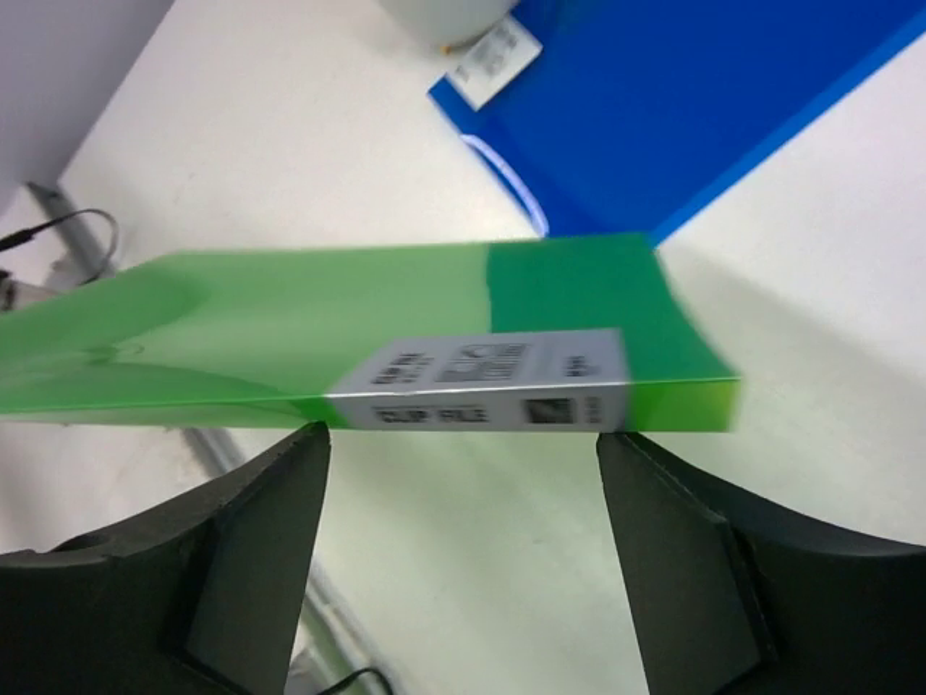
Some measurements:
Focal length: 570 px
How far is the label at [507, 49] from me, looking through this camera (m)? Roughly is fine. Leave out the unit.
0.49

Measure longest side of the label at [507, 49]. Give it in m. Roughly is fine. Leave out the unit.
0.08

